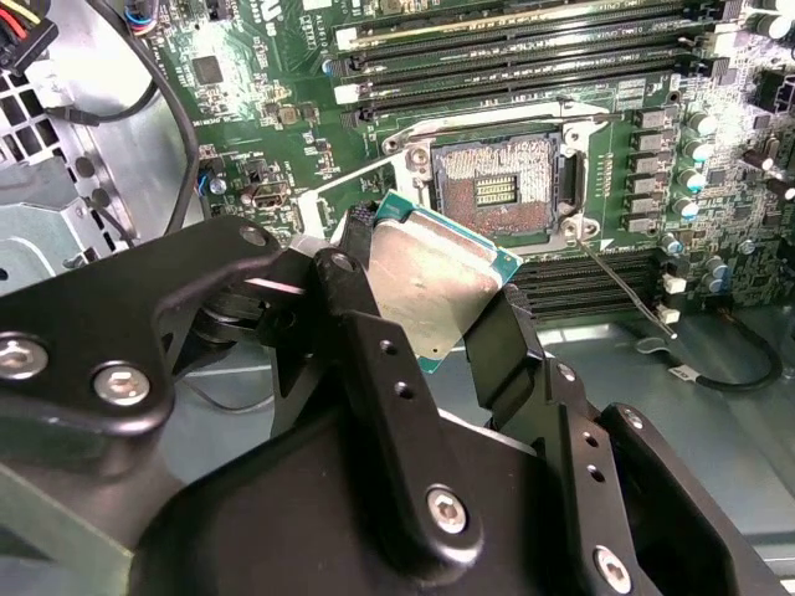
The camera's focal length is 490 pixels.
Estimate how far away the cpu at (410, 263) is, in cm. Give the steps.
Physical size ≈ 4.1 cm
Edge pixels: (373, 233), (476, 317)
Apparent size = sqrt((476 - 373)^2 + (317 - 233)^2) = 133 px
Distance from the camera = focal length * physical size / apparent size = 490 * 4.1 / 133 = 15.1 cm
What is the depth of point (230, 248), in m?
0.102
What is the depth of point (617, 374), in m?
0.258
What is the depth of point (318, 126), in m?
0.225
